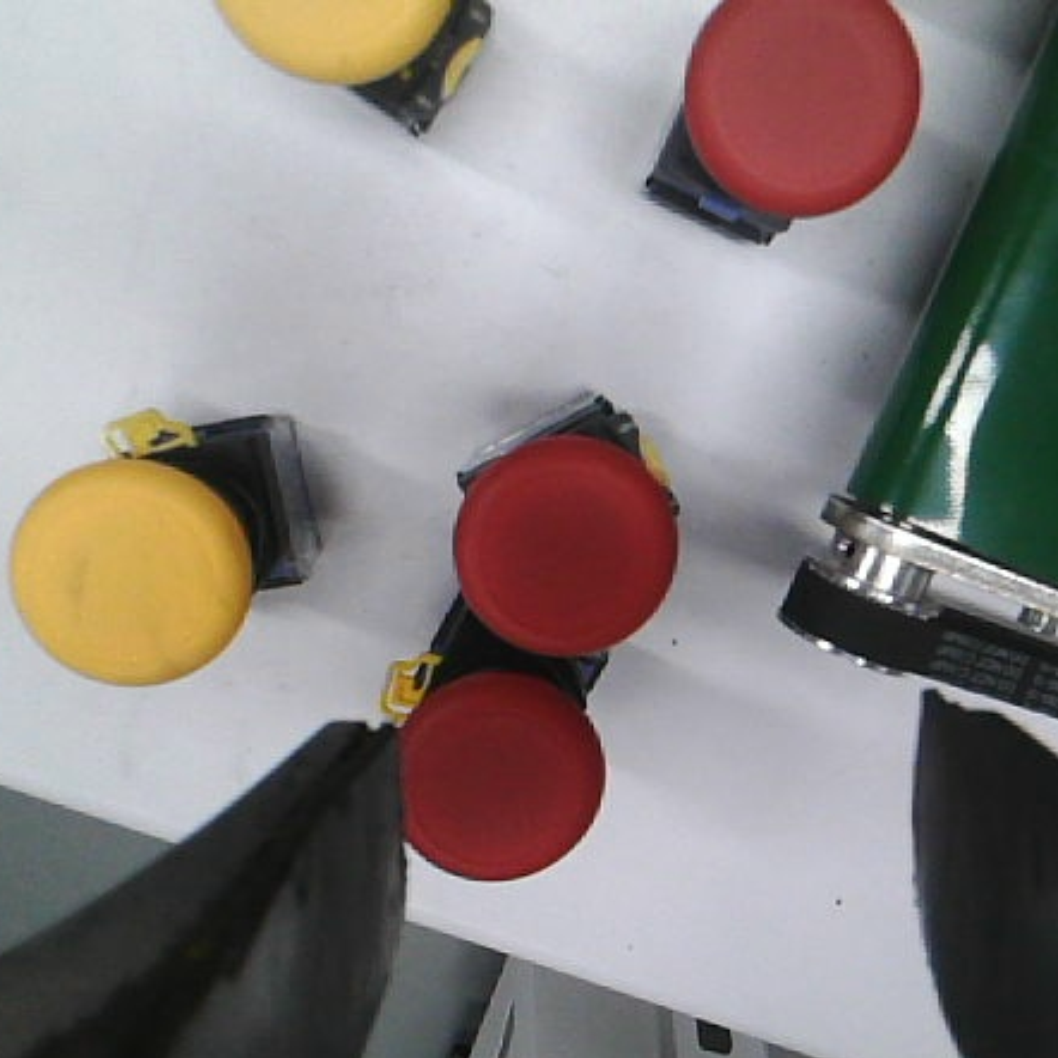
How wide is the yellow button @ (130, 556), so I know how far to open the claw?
Approx. 3.8 centimeters.

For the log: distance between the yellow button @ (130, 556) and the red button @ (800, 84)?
Approx. 13.3 centimeters.

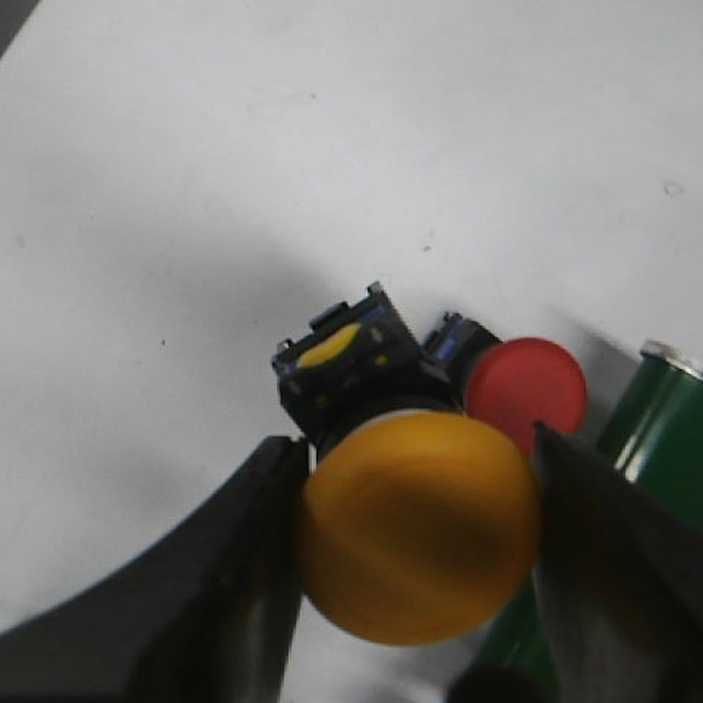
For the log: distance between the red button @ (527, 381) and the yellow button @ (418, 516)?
Approx. 11.6 centimeters.

